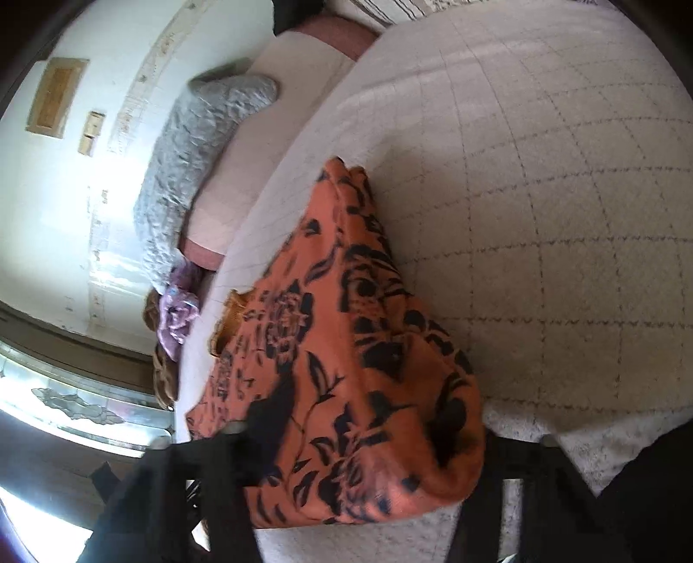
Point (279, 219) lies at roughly 38 cm from the camera.
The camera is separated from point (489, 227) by 12 cm.
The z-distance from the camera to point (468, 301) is 12 cm.
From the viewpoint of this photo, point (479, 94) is 15 cm away.
